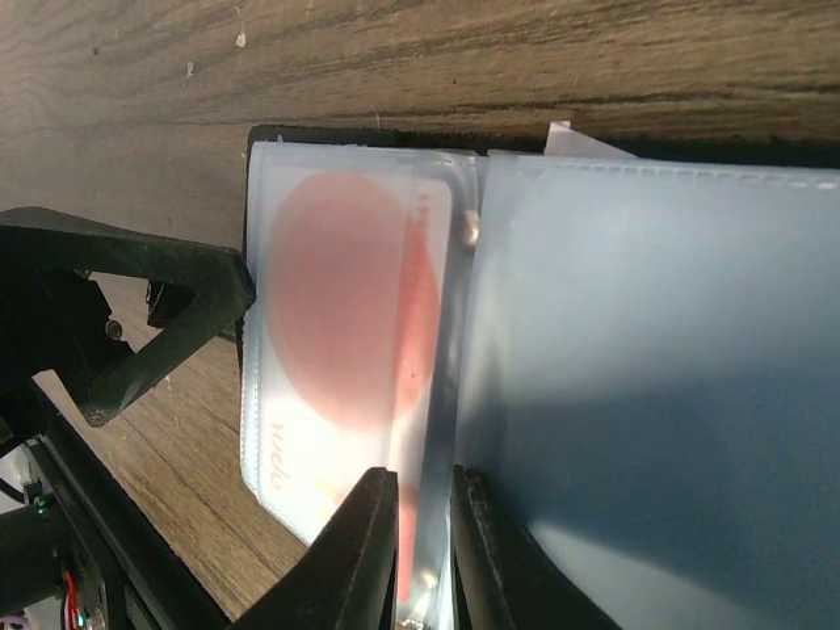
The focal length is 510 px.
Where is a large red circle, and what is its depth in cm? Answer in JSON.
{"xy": [343, 239], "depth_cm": 10.2}
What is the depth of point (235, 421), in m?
0.169
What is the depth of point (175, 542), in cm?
22.5
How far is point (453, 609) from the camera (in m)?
0.090
